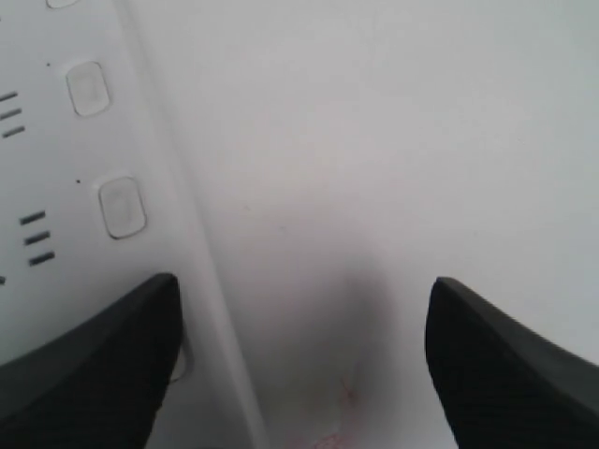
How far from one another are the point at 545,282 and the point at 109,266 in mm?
128

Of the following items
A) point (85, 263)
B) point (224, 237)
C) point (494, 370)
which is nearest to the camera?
point (494, 370)

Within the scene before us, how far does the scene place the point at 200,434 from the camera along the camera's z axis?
0.12 metres

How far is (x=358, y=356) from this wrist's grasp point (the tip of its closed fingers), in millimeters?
28

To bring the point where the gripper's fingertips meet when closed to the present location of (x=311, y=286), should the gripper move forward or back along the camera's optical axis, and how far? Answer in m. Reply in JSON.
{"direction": "forward", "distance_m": 0.025}

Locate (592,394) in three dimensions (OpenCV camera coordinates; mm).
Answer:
(42, 27, 66)

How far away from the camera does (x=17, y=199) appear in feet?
0.43

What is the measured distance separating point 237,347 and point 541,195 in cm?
10.6

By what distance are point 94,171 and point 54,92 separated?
0.093ft

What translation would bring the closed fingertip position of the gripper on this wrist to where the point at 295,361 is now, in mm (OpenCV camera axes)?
(-3, 13, 21)

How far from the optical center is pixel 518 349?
8.2 centimetres

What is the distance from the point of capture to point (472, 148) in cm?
15.2

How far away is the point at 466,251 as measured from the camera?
146 mm

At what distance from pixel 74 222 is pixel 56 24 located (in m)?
0.06

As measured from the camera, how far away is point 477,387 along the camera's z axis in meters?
0.09

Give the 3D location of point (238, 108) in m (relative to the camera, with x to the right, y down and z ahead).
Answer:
(-0.021, -0.034, 0.158)

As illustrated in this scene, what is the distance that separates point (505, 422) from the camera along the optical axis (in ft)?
0.27

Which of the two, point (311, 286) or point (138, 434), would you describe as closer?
point (138, 434)

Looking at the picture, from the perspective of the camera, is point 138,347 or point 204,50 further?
point 204,50

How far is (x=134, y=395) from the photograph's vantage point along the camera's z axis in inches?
3.67

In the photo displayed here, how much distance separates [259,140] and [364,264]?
5.4 cm

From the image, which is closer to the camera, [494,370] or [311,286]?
[494,370]

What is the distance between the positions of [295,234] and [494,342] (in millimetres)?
75

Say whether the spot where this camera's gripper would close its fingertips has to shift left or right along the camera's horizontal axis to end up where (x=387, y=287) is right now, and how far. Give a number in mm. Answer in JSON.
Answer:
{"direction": "right", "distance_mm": 26}

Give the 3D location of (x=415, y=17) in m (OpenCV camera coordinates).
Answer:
(0.040, -0.066, 0.162)

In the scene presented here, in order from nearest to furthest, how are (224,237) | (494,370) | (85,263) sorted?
(494,370) → (85,263) → (224,237)

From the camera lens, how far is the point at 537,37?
0.16 metres
